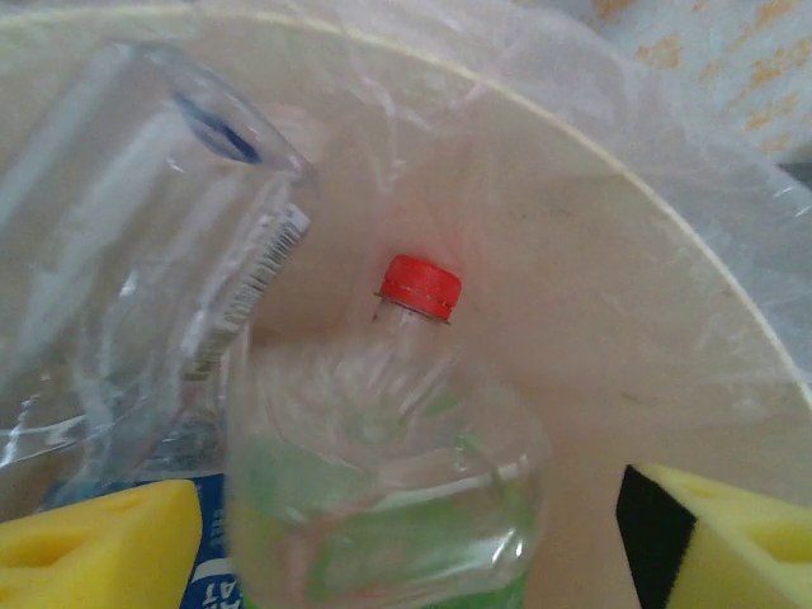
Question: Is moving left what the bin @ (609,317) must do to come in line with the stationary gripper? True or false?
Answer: True.

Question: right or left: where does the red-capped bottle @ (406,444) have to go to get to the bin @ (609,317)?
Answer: Right.

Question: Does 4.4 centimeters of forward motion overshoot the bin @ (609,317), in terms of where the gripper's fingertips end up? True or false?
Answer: False.

